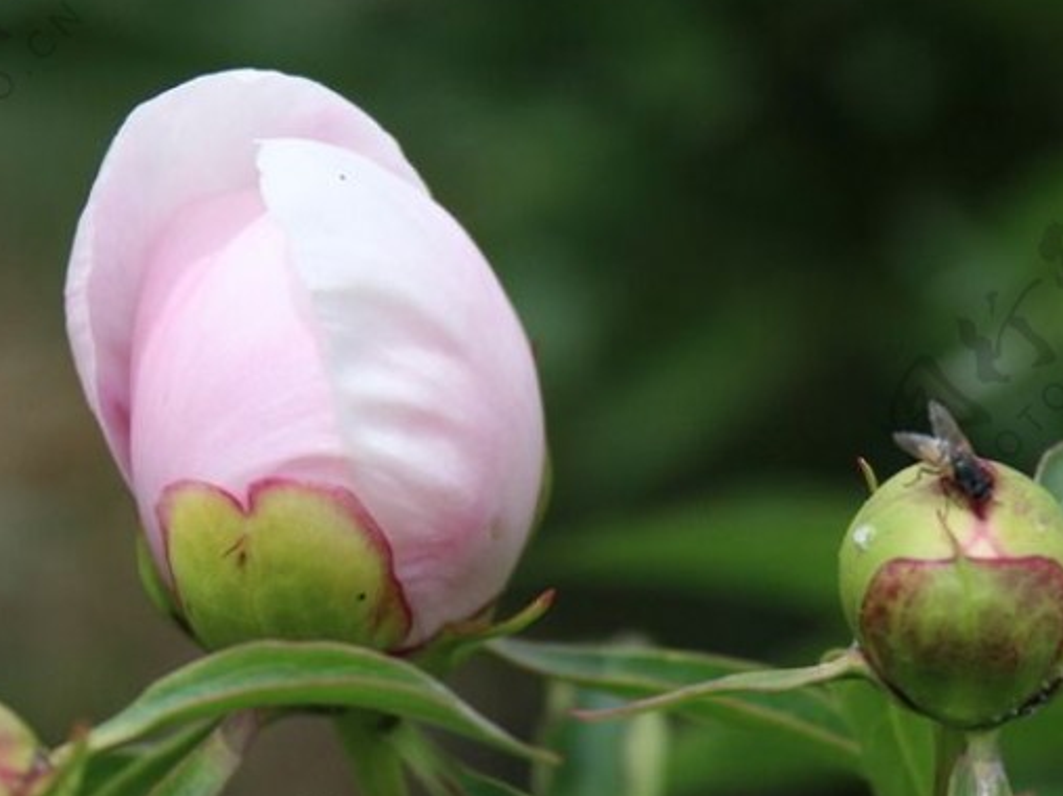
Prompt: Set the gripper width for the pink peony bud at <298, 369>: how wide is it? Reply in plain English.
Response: The physical width of the pink peony bud at <298, 369> comes out to 38 mm.

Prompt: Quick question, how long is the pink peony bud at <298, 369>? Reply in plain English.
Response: The overall length of the pink peony bud at <298, 369> works out to 55 mm.

